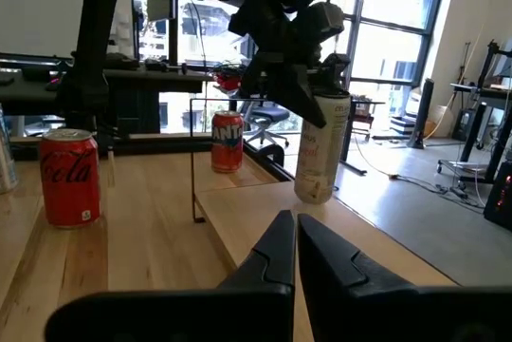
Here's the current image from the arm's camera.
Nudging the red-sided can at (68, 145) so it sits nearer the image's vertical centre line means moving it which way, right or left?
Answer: right
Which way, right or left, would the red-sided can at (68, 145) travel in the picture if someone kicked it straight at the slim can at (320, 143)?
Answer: right
